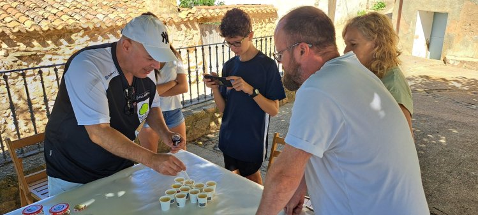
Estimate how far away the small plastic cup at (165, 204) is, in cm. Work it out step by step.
Opposite edges: (165, 195), (165, 211)
Real size ~ 8.0 cm
Size in the image = 211 - 195 = 16 px
Focal length ~ 340 px
Depth = focal length * real size / size in the image = 340 * 8.0 / 16 = 170.0 cm
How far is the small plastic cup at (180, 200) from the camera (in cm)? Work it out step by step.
Opposite edges: (180, 192), (180, 207)
Real size ~ 7.8 cm
Size in the image = 207 - 192 = 15 px
Depth = focal length * real size / size in the image = 340 * 7.8 / 15 = 176.8 cm
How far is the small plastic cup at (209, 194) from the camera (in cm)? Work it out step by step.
Opposite edges: (208, 186), (208, 201)
Real size ~ 7.8 cm
Size in the image = 201 - 186 = 15 px
Depth = focal length * real size / size in the image = 340 * 7.8 / 15 = 176.8 cm
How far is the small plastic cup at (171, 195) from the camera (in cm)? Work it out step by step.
Opposite edges: (170, 188), (171, 202)
Real size ~ 7.7 cm
Size in the image = sqrt((171 - 170)**2 + (202 - 188)**2) = 14 px
Depth = focal length * real size / size in the image = 340 * 7.7 / 14 = 187.0 cm
